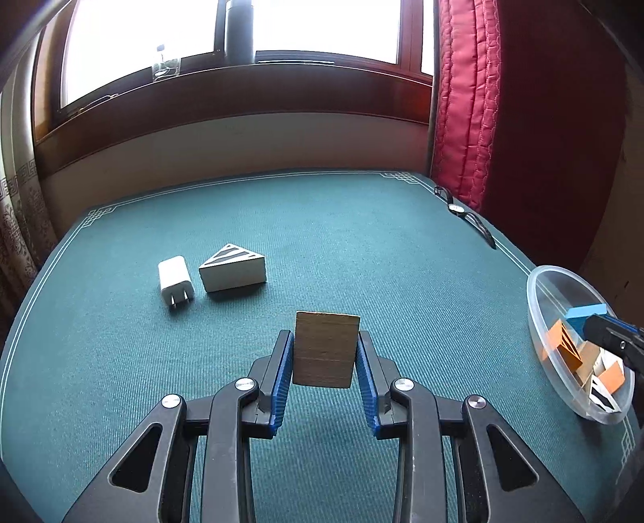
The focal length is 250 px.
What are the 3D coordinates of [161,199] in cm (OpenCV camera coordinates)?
(-28.6, -12.9, 35.9)

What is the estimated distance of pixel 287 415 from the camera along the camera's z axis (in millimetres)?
134

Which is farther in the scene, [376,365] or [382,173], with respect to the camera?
[382,173]

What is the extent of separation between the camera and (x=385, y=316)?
201mm

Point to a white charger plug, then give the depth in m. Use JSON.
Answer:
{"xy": [175, 279], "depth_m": 0.187}

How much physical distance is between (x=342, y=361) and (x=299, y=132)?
480 mm

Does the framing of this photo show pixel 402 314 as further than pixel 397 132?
No

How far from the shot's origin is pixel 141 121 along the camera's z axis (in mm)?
333

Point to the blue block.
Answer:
[585,313]

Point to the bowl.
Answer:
(539,290)

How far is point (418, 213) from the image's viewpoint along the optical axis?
35.3 centimetres

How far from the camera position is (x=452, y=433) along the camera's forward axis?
2.42 inches

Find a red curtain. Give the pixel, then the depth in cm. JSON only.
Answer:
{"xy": [463, 101], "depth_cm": 32.8}

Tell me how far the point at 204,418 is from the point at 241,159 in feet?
1.63

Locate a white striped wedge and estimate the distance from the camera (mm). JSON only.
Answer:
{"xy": [234, 267], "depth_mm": 202}

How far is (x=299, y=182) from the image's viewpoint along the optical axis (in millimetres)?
415

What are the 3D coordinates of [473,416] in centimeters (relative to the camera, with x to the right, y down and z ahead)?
(4.7, 4.5, 5.6)

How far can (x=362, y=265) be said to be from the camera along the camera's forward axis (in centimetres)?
25.1

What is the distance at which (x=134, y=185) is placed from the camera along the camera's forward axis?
40.4 centimetres

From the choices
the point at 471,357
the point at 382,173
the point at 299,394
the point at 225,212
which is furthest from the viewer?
the point at 382,173

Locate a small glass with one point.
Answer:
[164,66]

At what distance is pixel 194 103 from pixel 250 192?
244mm

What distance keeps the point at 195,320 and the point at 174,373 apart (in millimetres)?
52
